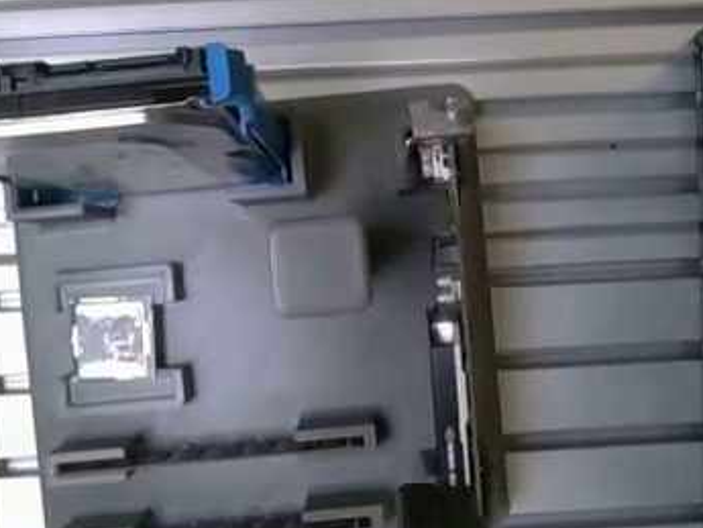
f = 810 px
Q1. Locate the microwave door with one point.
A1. I can't find the microwave door in this picture.

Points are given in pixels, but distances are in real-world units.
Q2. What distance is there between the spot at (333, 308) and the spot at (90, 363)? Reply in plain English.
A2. It's about 0.173m.

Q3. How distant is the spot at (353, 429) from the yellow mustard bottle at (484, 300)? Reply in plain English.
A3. I'd need a view that shows the yellow mustard bottle, and this one doesn't.

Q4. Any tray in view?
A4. yes

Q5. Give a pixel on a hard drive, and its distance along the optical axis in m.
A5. (94, 143), 0.252m

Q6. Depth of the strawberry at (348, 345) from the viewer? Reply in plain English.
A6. There isn't a strawberry in this view.

